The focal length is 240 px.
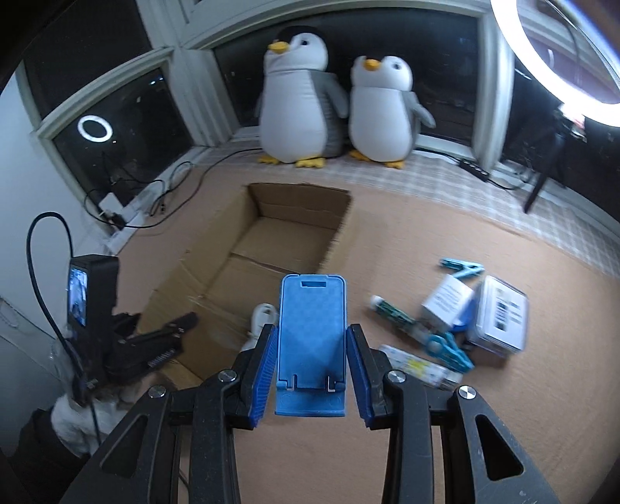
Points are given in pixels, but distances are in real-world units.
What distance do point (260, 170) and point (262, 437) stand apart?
470mm

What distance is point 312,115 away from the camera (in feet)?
1.211

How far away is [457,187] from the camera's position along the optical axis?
337mm

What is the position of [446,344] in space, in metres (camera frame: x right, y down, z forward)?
(0.122, 0.067, 0.183)

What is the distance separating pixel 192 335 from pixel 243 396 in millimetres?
236

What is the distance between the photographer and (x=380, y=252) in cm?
28.8

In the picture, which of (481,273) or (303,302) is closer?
(303,302)

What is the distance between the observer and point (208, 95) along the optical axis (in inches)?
19.81

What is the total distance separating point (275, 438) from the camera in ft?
0.612

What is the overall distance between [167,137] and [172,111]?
0.084 metres

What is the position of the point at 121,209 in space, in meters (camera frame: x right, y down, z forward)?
(-0.456, -0.144, 0.429)

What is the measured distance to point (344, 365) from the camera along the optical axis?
0.360 feet

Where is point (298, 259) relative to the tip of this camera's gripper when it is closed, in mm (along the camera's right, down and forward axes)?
(-16, -49, 169)

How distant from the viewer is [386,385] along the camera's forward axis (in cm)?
7.1

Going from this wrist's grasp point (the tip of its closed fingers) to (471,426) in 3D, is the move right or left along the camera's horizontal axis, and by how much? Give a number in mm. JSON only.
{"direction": "right", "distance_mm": 45}

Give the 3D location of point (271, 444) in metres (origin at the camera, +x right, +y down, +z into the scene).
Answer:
(-0.038, 0.168, 0.183)

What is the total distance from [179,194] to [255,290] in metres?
0.386

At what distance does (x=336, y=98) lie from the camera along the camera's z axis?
35.1 centimetres

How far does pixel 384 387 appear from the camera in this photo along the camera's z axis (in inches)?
2.81

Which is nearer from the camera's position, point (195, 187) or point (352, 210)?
point (352, 210)

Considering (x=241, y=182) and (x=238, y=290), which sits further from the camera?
(x=241, y=182)

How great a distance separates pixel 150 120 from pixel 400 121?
62.9cm

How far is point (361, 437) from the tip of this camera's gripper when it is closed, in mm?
133

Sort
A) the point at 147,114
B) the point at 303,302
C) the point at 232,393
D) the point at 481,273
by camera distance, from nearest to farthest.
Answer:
1. the point at 232,393
2. the point at 303,302
3. the point at 481,273
4. the point at 147,114

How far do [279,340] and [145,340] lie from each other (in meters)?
0.159

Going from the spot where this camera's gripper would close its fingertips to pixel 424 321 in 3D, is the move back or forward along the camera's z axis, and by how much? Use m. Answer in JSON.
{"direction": "forward", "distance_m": 0.083}

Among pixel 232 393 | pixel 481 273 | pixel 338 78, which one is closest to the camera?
pixel 232 393
